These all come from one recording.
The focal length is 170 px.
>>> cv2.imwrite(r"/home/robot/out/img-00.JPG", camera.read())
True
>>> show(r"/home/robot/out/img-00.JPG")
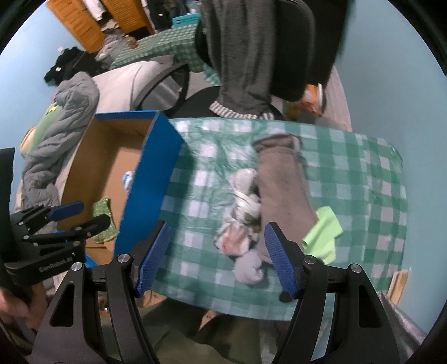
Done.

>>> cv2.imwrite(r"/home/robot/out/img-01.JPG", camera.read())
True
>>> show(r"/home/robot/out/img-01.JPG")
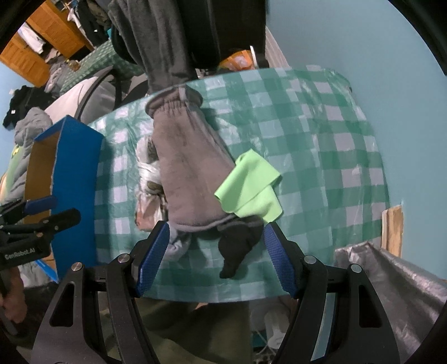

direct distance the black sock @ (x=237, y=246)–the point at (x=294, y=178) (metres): 0.123
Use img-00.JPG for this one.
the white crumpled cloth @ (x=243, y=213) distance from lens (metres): 0.257
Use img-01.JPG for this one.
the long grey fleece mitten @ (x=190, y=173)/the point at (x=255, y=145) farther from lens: point at (x=255, y=145)
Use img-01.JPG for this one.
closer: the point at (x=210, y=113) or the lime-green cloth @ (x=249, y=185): lime-green cloth @ (x=249, y=185)
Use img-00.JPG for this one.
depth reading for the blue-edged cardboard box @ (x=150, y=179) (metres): 0.280
